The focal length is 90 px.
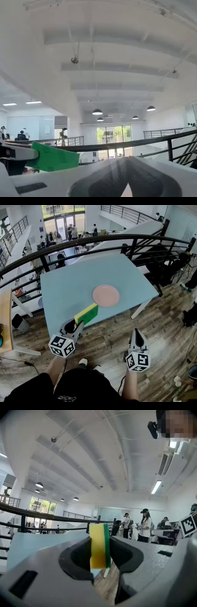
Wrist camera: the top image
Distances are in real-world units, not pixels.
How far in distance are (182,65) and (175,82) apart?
51.08 inches

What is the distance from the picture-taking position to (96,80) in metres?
4.516

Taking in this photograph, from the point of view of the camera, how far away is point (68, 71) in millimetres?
4104

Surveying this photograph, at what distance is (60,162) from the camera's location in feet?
0.763

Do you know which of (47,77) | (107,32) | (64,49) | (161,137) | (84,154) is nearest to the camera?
(161,137)

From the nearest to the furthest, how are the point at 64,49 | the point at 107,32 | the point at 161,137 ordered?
the point at 161,137
the point at 107,32
the point at 64,49

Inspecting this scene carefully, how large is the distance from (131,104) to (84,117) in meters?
3.729

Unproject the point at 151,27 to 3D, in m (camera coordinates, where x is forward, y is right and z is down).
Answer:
(2.011, 1.293, -2.057)

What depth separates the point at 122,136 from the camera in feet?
21.711

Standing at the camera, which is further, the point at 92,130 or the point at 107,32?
the point at 92,130

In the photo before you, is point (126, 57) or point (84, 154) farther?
point (84, 154)

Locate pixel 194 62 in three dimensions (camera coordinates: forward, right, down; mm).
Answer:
(2373, 3680, -1683)

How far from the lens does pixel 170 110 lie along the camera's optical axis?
4.329 m

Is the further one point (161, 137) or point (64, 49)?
point (64, 49)

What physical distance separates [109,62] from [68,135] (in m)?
4.807

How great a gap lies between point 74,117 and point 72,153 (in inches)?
250.59

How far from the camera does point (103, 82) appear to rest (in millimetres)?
5119

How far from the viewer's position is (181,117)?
11.474 ft

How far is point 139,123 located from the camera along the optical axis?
6683 mm

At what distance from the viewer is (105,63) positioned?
12.307 ft

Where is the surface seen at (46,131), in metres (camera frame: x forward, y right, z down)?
(5.732, -3.424, 1.961)

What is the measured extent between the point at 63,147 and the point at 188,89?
202.64 inches

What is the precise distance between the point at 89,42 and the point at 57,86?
2.679m
